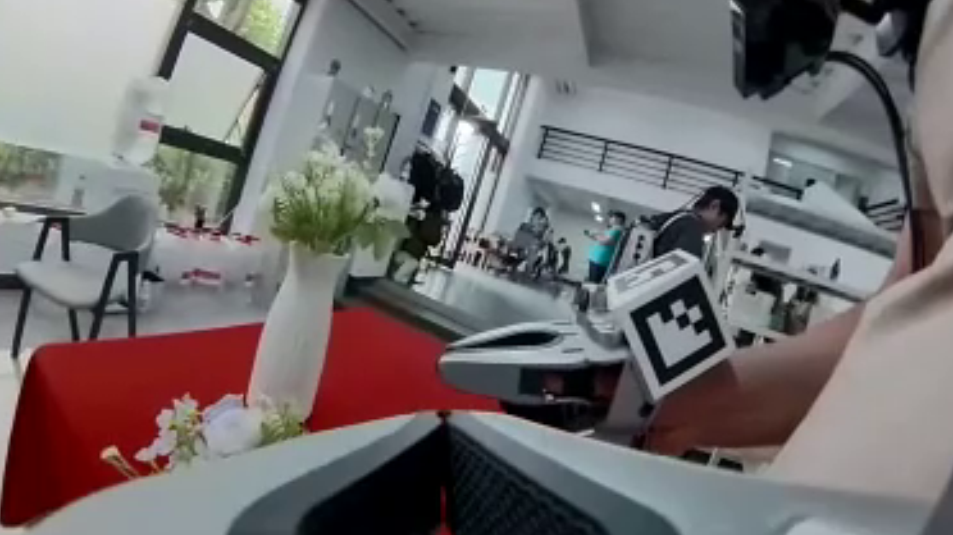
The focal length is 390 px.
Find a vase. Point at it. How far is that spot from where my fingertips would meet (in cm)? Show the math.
Where the fingertips would meet: at (474, 400), depth ≈ 11.0 cm
Vase: at (293, 341), depth ≈ 45.7 cm
Forward = object depth − fingertip depth = 45.7 − 11.0 = 34.7 cm
Right of the fingertips ≈ -20.2 cm
Down from the fingertips ≈ 9.7 cm
Total distance = √(forward² + right² + down²) = √(34.7² + (-20.2)² + 9.7²) = 41.3 cm
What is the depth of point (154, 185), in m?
1.910
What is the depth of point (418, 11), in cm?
346.5
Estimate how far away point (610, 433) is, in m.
0.225
